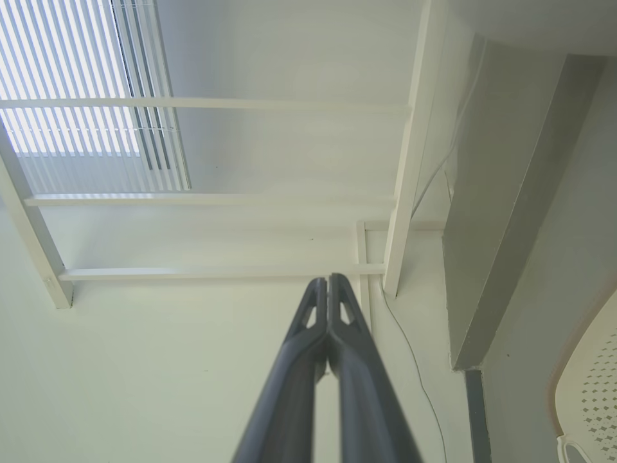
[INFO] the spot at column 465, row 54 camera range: 86.7 centimeters
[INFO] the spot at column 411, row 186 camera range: 74.7 centimeters
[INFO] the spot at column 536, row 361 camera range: 63.9 centimeters
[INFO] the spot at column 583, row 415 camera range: 39.5 centimeters
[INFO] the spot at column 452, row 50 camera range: 88.0 centimeters
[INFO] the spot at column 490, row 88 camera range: 73.3 centimeters
